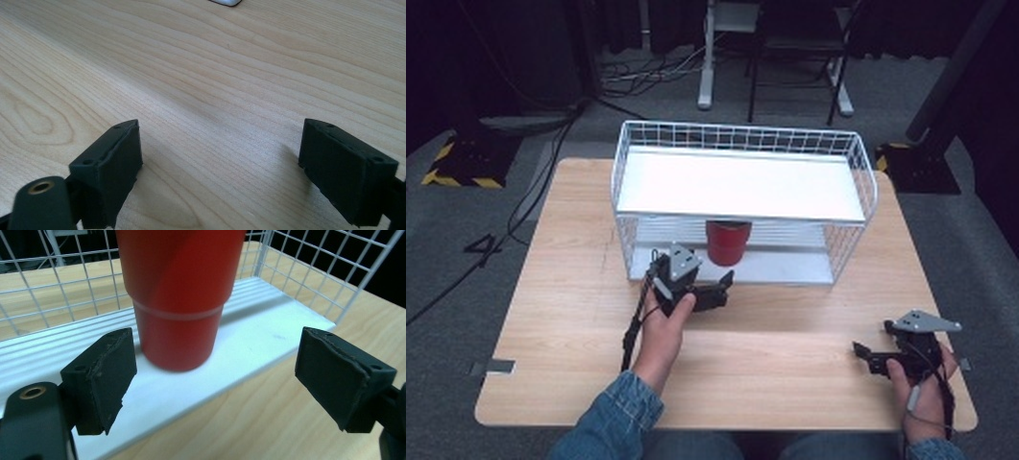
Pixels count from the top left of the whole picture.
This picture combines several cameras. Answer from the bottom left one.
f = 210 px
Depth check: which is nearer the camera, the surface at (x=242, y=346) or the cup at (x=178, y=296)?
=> cup at (x=178, y=296)
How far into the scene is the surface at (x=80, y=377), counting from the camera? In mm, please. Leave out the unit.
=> 66
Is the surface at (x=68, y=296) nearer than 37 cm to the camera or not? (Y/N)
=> Y
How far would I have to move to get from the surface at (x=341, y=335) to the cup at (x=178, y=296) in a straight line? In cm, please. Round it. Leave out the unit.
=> 27
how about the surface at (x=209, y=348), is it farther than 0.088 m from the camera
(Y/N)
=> Y
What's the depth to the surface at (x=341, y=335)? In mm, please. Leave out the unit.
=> 298
